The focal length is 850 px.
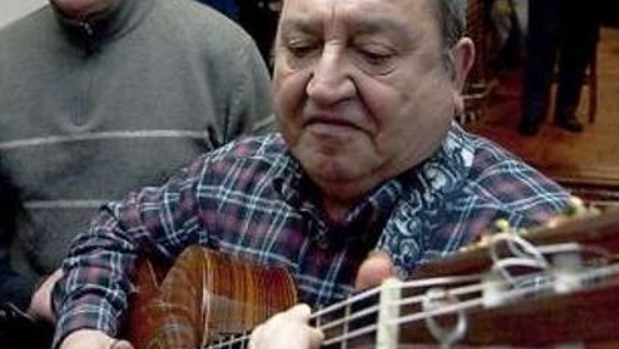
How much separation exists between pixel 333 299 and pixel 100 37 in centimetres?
93

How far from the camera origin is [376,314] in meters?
0.72

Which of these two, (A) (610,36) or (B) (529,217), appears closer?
(B) (529,217)

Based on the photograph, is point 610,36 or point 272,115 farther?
point 610,36

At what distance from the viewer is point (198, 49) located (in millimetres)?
1796

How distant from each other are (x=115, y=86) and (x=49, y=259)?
1.26 ft

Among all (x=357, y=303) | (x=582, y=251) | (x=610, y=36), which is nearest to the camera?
(x=582, y=251)

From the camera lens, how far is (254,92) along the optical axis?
5.95 feet

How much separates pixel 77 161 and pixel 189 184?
0.44 m

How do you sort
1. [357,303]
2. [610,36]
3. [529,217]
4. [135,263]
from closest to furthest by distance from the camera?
1. [357,303]
2. [529,217]
3. [135,263]
4. [610,36]

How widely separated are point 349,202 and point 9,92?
3.10 feet

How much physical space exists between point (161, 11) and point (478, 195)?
99 centimetres

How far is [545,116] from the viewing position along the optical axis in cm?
616

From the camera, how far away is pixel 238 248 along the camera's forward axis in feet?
4.18

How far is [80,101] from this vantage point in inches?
68.9

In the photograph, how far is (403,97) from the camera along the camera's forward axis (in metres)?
1.08

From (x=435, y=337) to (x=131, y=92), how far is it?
1.21 m

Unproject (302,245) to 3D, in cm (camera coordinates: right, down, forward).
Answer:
(-1, 10, 119)

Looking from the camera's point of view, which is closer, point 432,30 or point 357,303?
point 357,303

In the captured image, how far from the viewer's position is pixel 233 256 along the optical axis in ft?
3.97

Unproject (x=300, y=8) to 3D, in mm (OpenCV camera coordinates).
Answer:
(-12, -218, 1113)

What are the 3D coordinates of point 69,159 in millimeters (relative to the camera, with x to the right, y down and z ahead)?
(-498, -31, 1732)

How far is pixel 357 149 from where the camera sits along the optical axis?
110cm
